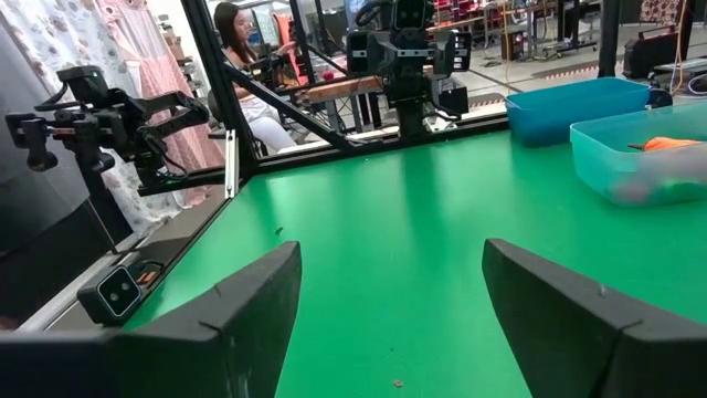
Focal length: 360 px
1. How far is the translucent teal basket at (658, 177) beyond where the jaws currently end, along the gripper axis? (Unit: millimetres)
257 mm.
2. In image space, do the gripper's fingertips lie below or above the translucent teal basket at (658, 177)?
Below.
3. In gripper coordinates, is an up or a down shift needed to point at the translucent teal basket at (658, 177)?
Down.
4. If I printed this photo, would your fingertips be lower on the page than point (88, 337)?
No.
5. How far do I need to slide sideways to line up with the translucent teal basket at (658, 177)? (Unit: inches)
Right by 12.1 in.
